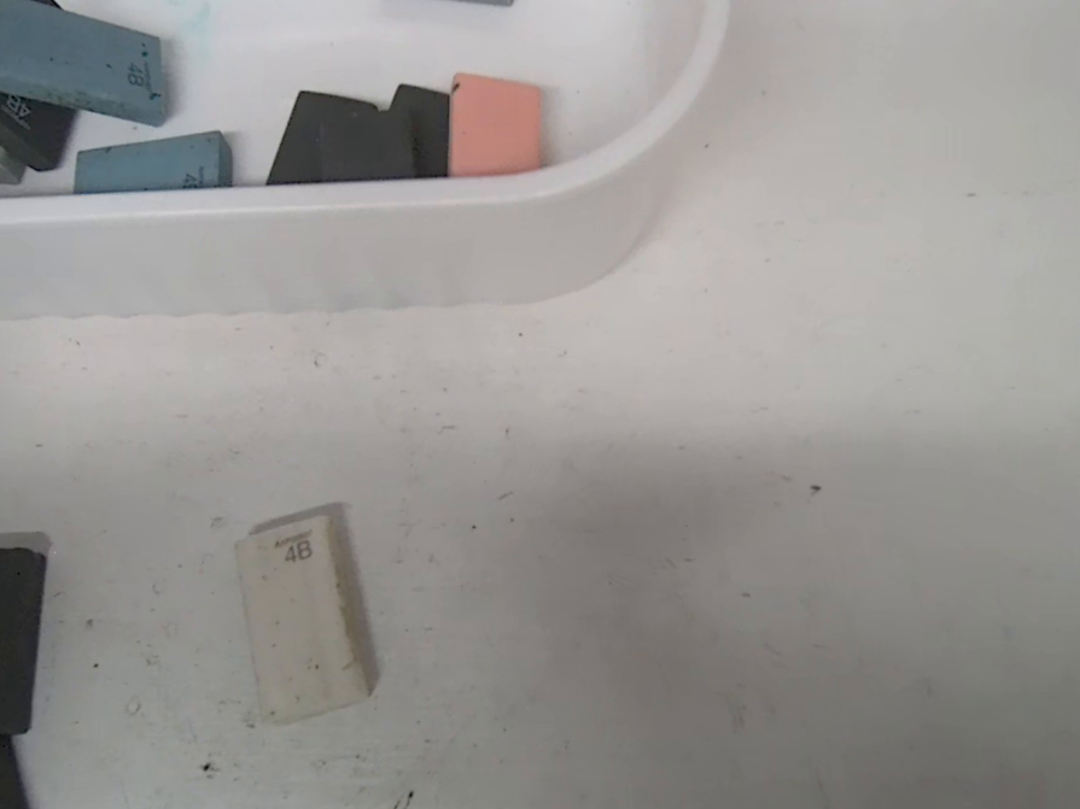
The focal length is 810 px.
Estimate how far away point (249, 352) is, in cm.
23.5
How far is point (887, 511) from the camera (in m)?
0.20
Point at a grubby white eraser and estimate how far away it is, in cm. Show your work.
Location: (309, 652)
Opposite edges: (285, 522), (318, 714)
Apparent size = sqrt((318 - 285)**2 + (714 - 522)**2) = 195 px
Physical size ~ 4.6 cm
Distance = focal length * physical size / apparent size = 810 * 4.6 / 195 = 19.1 cm
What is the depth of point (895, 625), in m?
0.20
